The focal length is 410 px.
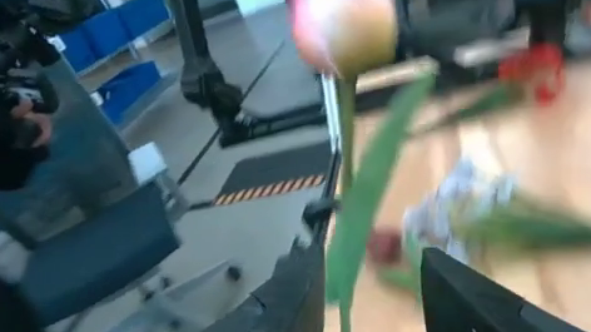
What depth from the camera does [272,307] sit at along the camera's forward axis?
0.228 ft

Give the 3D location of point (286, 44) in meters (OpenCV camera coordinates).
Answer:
(-0.091, -1.351, 4.680)

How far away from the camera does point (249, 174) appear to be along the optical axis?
2.63 meters

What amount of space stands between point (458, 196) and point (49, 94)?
19.79 inches

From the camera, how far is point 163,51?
544.4cm

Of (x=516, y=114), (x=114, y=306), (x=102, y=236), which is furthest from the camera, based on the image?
(x=114, y=306)

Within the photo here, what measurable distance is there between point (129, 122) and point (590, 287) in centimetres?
433.7

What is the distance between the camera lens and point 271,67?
4.30 metres

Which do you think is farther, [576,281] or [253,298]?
[576,281]

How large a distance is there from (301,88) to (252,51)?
68.78 inches

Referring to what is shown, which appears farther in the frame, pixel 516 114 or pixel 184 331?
pixel 184 331

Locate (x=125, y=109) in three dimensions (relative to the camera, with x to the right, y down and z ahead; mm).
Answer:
(-1613, -533, 4127)

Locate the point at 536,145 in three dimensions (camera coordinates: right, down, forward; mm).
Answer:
(309, -27, 496)

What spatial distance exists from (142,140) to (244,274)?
2.57m

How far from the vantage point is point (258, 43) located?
515.4cm

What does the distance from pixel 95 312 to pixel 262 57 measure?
3.39 metres

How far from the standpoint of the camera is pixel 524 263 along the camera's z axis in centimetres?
36.1

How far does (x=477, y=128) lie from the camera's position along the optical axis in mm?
582

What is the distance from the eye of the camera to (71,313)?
1166 millimetres

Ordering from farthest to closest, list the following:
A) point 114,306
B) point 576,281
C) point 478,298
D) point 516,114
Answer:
point 114,306
point 516,114
point 576,281
point 478,298

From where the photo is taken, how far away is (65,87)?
144.0 cm

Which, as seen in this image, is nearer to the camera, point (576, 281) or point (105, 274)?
point (576, 281)

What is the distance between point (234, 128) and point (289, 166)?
170.1 cm
